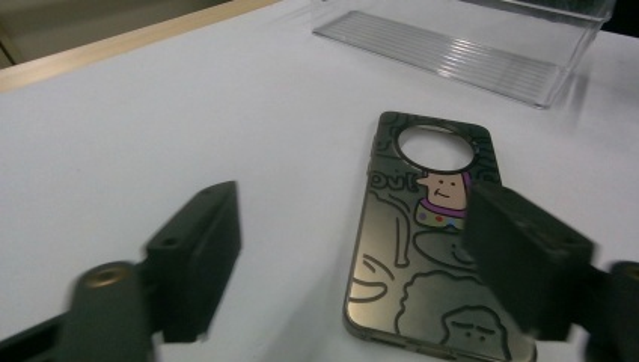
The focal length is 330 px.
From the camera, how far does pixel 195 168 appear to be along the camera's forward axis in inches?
8.45

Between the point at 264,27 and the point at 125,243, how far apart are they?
0.297 meters

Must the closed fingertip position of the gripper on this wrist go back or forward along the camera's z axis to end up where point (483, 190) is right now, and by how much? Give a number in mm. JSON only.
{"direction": "back", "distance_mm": 24}

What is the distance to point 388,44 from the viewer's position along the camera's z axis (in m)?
0.352

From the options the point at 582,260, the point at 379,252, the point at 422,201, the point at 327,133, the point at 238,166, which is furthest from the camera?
the point at 327,133

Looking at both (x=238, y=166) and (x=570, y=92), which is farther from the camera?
(x=570, y=92)

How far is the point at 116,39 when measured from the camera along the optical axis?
0.395 metres

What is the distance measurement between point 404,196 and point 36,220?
0.207 meters

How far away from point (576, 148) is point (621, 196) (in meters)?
0.047

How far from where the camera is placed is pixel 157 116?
0.830 ft

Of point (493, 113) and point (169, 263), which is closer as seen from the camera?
point (169, 263)

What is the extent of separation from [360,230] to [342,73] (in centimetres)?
18.8

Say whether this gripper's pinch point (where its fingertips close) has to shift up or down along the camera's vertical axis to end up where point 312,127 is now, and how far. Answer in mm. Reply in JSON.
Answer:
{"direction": "up", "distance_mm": 48}

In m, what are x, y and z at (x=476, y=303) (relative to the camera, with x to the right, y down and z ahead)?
(0.069, 0.054, 0.143)

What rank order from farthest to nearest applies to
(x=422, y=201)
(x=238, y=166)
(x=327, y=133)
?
(x=327, y=133), (x=238, y=166), (x=422, y=201)

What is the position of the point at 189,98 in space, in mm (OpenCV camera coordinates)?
(-109, -69, 272)

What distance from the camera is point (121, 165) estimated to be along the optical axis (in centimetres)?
21.5

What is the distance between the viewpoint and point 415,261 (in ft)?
0.513

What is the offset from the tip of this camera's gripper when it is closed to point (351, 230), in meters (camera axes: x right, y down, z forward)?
(0.008, 0.020, 0.069)

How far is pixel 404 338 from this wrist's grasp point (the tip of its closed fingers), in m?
0.066

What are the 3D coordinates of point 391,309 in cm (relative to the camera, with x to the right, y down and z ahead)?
(3.1, 5.5, 14.1)

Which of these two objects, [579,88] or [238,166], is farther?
[579,88]

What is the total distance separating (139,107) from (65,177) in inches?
3.17

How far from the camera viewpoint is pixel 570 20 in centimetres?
23.6

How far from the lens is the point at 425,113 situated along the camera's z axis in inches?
10.40

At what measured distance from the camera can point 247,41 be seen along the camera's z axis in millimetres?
352

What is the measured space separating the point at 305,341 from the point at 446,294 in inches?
2.59
